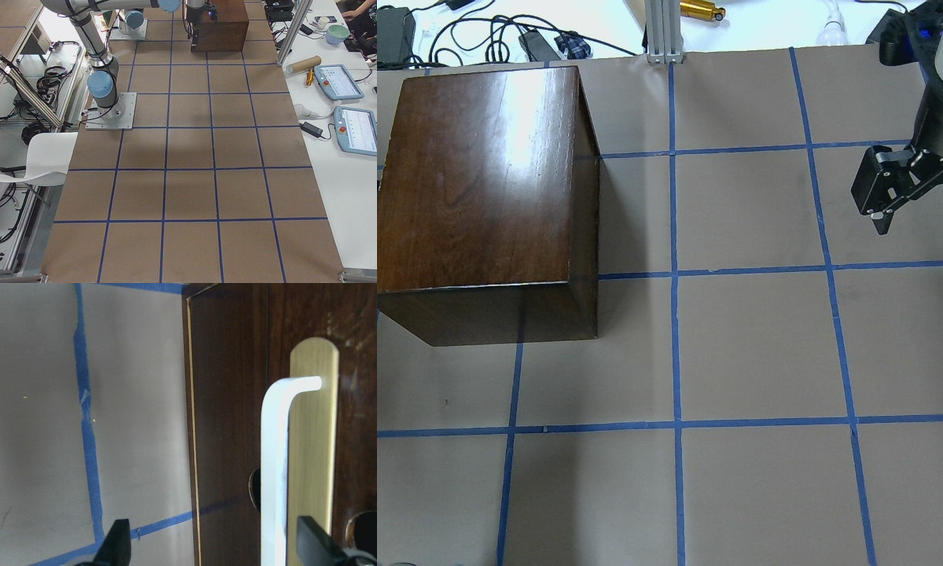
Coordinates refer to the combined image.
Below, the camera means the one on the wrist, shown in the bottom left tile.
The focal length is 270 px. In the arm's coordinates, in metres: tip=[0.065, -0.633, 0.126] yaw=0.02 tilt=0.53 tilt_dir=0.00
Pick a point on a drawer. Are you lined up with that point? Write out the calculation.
Drawer: at (235, 401)
Spot straight below the gripper: (136, 471)
Offset right in the picture ≈ 0.057 m
Offset up in the picture ≈ 0.069 m
Picture right, in the arm's axes = (cos(yaw), sin(yaw)) = (cos(0.02), sin(0.02)) = (1.000, 0.020)
Picture up, in the arm's axes = (-sin(yaw), cos(yaw)) = (-0.020, 1.000)
Move = offset right * picture right + offset up * picture up = 0.057 * (1.000, 0.020) + 0.069 * (-0.020, 1.000) = (0.056, 0.070) m
Target = tip + move = (0.065, -0.633) + (0.056, 0.070) = (0.121, -0.563) m
Length of the move = sqrt(0.056^2 + 0.070^2) = 0.090 m
Lined up (within 0.02 m)? 0.090 >= 0.02, so no
